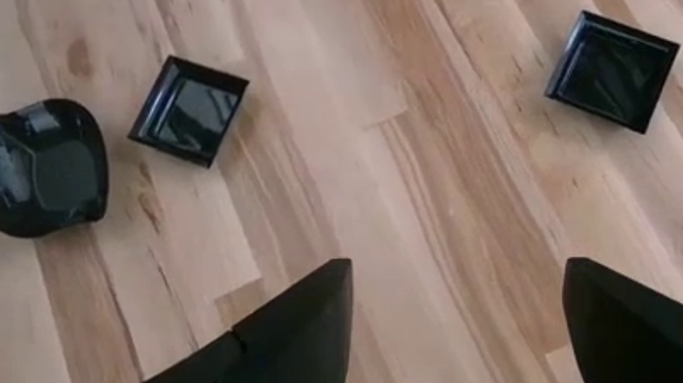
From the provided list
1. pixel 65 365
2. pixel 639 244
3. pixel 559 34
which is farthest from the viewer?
pixel 65 365

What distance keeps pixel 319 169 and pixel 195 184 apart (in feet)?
0.272

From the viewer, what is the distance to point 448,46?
1.165 ft

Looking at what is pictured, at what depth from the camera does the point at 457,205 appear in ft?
1.082

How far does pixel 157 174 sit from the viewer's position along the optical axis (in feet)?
1.250

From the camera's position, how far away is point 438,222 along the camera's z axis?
33.0 cm

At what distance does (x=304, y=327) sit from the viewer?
0.249 ft

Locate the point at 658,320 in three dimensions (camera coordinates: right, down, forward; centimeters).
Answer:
(4.3, 1.8, 7.1)

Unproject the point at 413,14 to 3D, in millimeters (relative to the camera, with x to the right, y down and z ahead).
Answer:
(49, -119, 366)

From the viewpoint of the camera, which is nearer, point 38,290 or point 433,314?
point 433,314

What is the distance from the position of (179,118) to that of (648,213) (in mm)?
298

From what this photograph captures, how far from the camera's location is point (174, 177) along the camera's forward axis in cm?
37.8

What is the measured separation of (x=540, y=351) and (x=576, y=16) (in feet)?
0.696

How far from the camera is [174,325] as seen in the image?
35.3cm

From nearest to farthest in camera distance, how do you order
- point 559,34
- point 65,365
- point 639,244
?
point 639,244, point 559,34, point 65,365

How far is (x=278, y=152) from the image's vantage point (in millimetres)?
365

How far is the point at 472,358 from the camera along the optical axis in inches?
12.08

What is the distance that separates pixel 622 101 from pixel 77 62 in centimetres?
37.2

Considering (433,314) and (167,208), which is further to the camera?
(167,208)

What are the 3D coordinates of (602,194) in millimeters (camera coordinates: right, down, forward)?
(155, 2, 310)

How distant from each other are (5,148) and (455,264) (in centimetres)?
29.3

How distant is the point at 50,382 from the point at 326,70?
259mm
